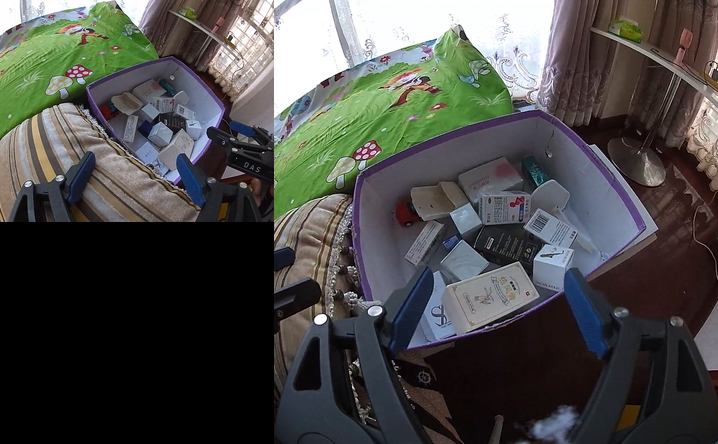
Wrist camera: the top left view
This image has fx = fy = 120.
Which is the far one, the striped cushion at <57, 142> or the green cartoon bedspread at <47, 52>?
The green cartoon bedspread.
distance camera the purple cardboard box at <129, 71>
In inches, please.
11.2 inches.
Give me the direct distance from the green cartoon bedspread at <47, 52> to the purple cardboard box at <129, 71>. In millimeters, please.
264 millimeters.
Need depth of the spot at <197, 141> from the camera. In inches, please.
12.1 inches.
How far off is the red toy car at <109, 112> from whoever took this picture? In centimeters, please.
30.0 centimeters.
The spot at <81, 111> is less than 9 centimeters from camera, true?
Nope.
